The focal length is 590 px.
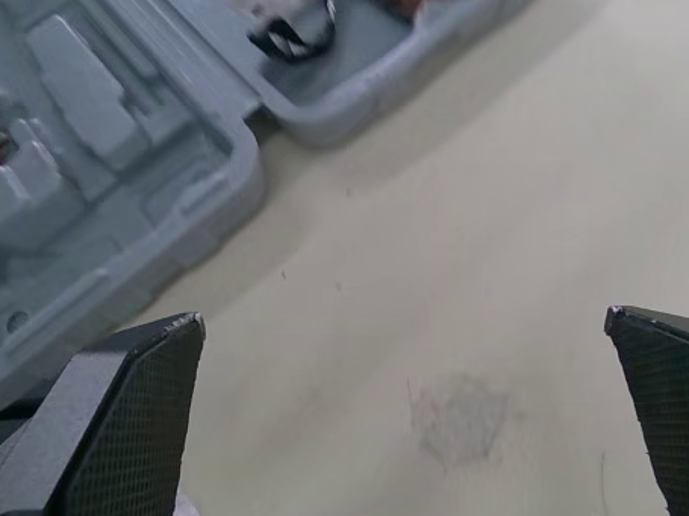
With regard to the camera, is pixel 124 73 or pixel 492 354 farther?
pixel 124 73

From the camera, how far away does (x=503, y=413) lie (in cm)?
15.6

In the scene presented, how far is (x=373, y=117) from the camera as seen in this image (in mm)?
188

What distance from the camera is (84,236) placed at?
18.4 centimetres

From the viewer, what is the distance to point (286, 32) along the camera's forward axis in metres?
0.183

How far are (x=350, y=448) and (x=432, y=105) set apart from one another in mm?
108

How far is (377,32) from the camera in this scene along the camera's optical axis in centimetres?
19.6

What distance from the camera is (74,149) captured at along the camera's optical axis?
19.4cm

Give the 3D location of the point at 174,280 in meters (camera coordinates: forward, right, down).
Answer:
(0.181, -0.051, 0.007)

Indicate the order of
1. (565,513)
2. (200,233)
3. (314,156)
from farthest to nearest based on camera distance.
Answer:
1. (314,156)
2. (200,233)
3. (565,513)

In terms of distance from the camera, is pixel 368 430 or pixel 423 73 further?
pixel 423 73

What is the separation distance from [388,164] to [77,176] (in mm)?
98

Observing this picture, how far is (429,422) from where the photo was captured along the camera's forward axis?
0.517ft

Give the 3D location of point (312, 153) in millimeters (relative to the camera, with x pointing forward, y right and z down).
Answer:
(190, -10, -33)

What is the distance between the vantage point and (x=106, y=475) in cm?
6.5

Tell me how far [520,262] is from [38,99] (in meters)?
0.168

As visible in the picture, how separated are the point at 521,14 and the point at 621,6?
0.032 meters

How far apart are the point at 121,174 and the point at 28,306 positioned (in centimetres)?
4.9

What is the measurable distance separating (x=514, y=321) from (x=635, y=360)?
0.071 m

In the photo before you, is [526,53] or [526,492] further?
[526,53]

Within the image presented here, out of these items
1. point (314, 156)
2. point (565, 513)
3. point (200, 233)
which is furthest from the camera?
point (314, 156)

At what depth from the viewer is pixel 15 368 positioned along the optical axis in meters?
0.159

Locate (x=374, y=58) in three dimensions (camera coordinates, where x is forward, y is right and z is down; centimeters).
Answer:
(19.1, 1.0, -6.3)
